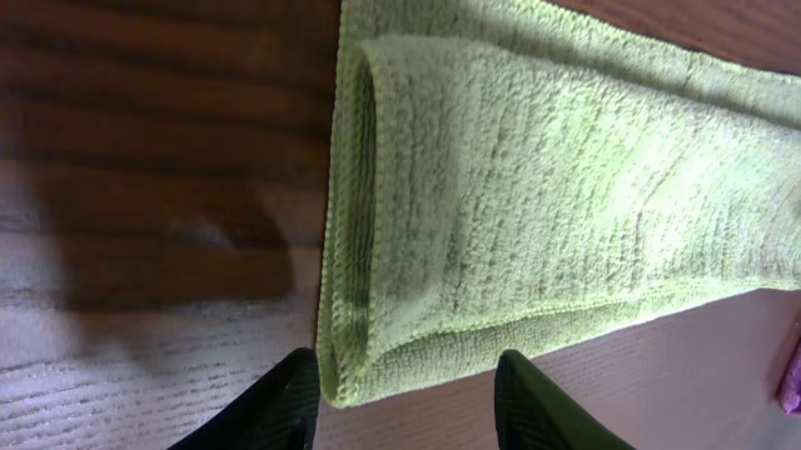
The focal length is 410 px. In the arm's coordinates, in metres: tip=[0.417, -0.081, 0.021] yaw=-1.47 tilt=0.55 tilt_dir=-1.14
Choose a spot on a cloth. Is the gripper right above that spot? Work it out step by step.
Cloth: pixel (566, 188)
Where the gripper would land: (363, 329)
Offset right in the image ≈ 0.071 m
Offset up in the image ≈ 0.035 m
Image right, in the arm's axes = (cos(yaw), sin(yaw)) = (cos(-1.47), sin(-1.47)) = (0.101, -0.995)
Image up, in the arm's axes = (-sin(yaw), cos(yaw)) = (0.995, 0.101)
Move = offset right × image right + offset up × image up = 0.071 × (0.101, -0.995) + 0.035 × (0.995, 0.101) = (0.042, -0.067) m
Goal = tip + move = (0.417, -0.081) + (0.042, -0.067) = (0.459, -0.148) m
Distance to move = √(0.042² + (-0.067)²) = 0.079 m
Lined up (within 0.02 m)? 0.079 ≥ 0.02, so no
